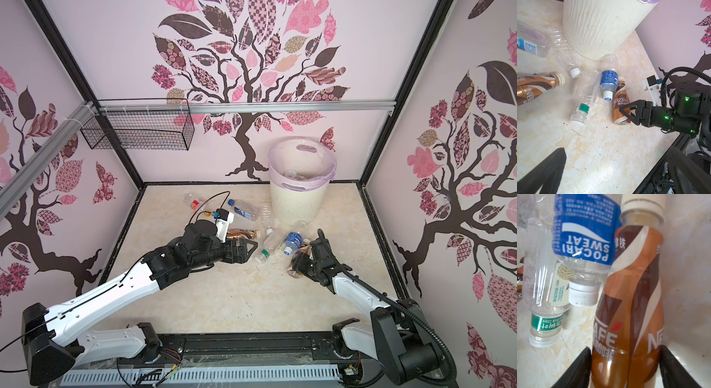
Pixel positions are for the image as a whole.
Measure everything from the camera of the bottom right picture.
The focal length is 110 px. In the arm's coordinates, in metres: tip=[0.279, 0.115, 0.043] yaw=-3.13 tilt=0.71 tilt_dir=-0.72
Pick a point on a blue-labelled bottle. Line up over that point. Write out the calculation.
Blue-labelled bottle: pixel (587, 233)
Going straight down, the gripper lands at: (626, 353)
Gap right in the image ≈ -0.019 m
Gap up in the image ≈ 0.089 m
Image right, in the arm's axes = (cos(yaw), sin(yaw)) = (cos(-3.13), sin(-3.13)) = (-1.000, -0.012)
Image up, in the arm's axes = (-sin(yaw), cos(yaw)) = (0.012, -1.000)
Move = gap right · image right + gap up · image up = -0.019 · (-1.000, -0.012) + 0.089 · (0.012, -1.000) = (0.020, -0.089) m
Goal = tip + move = (0.279, 0.115) + (0.020, -0.089) = (0.299, 0.026) m
Length of the move = √(0.020² + (-0.089)²) = 0.091 m
Lined up to begin with (within 0.02 m)? 0.091 ≥ 0.02, so no
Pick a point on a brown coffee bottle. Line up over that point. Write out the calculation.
Brown coffee bottle: pixel (630, 297)
Going straight down, the gripper lands at: (626, 353)
Gap right in the image ≈ 0.014 m
Gap up in the image ≈ 0.046 m
Image right, in the arm's axes = (cos(yaw), sin(yaw)) = (cos(-3.13), sin(-3.13)) = (-1.000, -0.012)
Image up, in the arm's axes = (-sin(yaw), cos(yaw)) = (0.012, -1.000)
Move = gap right · image right + gap up · image up = 0.014 · (-1.000, -0.012) + 0.046 · (0.012, -1.000) = (-0.013, -0.046) m
Goal = tip + move = (0.279, 0.115) + (-0.013, -0.046) = (0.266, 0.069) m
Length of the move = √((-0.013)² + (-0.046)²) = 0.048 m
Lined up to begin with (within 0.02 m)? 0.048 ≥ 0.02, so no
